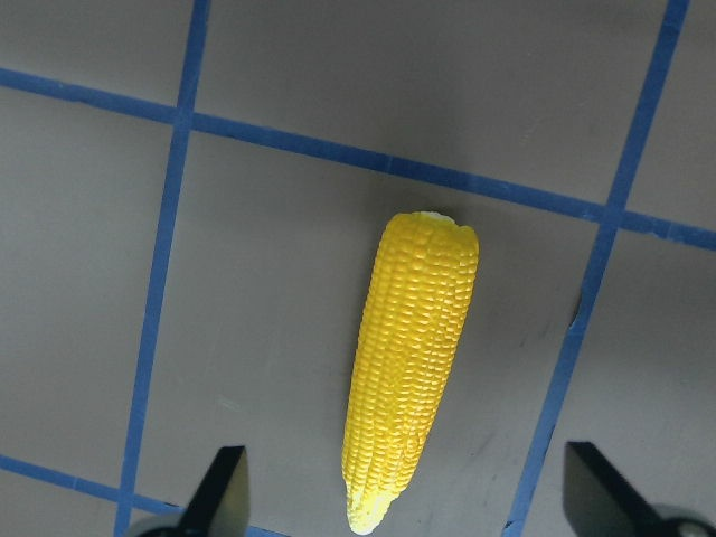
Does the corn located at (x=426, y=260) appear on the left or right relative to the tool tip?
Right
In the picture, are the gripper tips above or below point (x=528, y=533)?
Above
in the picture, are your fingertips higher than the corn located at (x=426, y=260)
No
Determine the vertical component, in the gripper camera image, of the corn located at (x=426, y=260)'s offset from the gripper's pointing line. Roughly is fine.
Up: 54 mm
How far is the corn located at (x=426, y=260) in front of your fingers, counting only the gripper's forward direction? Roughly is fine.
About 83 mm
